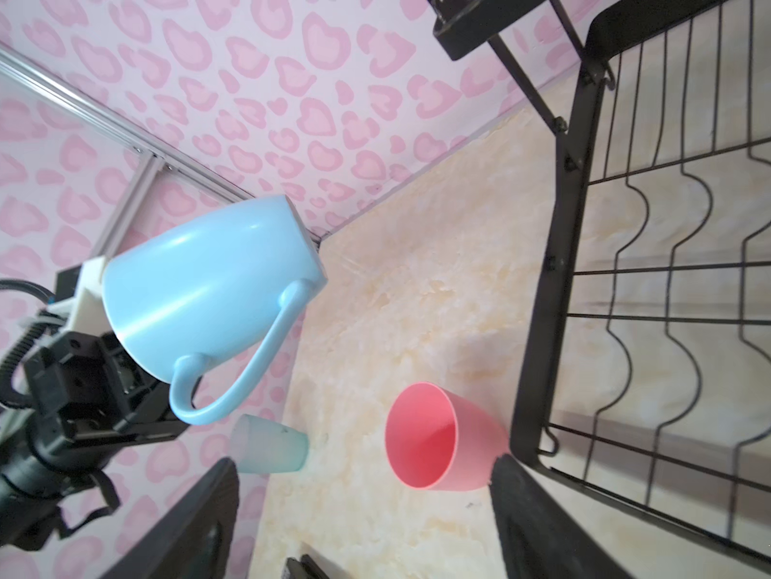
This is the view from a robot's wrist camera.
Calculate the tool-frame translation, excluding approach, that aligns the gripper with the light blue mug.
0.075 metres left, then 0.016 metres up.
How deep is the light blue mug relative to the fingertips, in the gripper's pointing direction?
0.086 metres.
